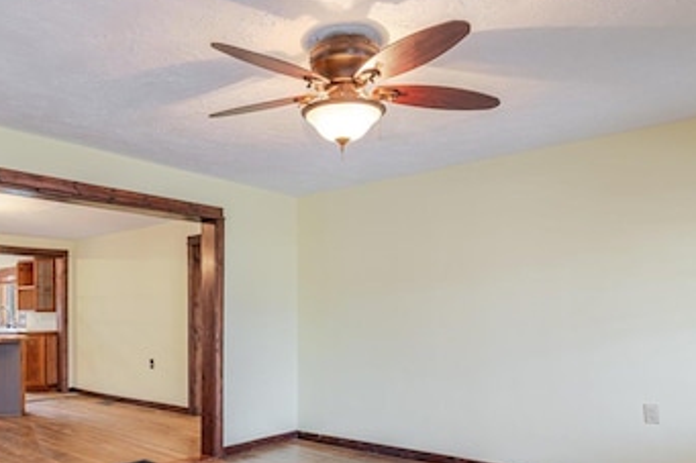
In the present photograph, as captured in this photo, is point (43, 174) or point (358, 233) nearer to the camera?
point (43, 174)

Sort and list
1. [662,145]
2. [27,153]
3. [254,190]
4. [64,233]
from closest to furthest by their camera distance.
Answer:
[27,153] < [662,145] < [254,190] < [64,233]

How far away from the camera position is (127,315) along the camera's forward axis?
280 inches

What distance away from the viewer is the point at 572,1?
2429 mm

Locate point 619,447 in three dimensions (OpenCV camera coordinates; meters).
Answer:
(1.77, 1.47, 3.96)

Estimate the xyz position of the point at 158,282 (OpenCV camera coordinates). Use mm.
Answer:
(-2433, 646, 6806)

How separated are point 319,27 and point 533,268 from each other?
2.73 m

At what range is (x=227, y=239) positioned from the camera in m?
4.89

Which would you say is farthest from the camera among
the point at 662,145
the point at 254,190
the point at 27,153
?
the point at 254,190

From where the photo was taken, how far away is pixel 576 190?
434 centimetres

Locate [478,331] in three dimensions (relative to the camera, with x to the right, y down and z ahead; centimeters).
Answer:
(98, 81, 458)

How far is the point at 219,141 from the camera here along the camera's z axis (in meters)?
3.80

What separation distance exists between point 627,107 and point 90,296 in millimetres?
6798

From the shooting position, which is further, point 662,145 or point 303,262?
point 303,262

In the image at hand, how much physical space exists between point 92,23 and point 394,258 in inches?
131

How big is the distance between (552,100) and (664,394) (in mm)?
2008

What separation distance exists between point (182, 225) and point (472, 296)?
3606 mm

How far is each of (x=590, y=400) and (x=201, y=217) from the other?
3216mm

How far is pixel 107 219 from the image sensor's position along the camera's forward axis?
6.33 m

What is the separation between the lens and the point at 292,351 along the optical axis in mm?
5478

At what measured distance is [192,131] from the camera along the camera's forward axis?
3.58m

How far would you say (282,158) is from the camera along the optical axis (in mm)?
4255
